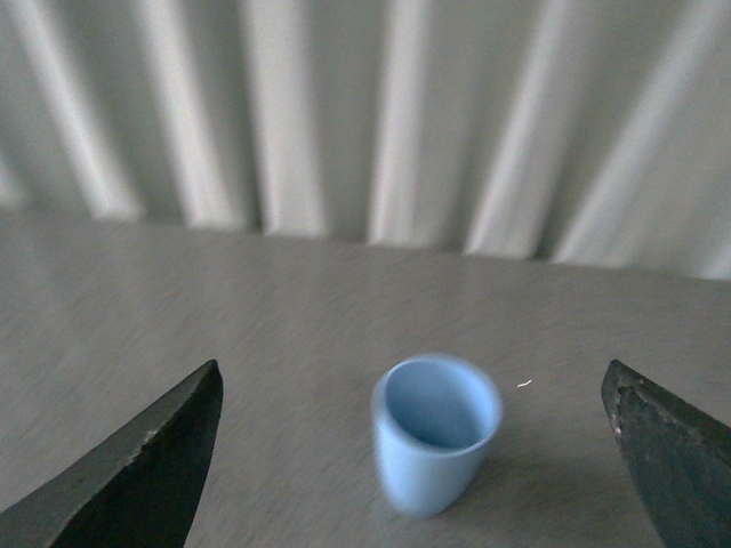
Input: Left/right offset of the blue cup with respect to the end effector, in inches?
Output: Estimate: 1.7 inches right.
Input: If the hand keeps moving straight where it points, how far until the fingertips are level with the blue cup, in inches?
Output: About 6.4 inches along the axis.
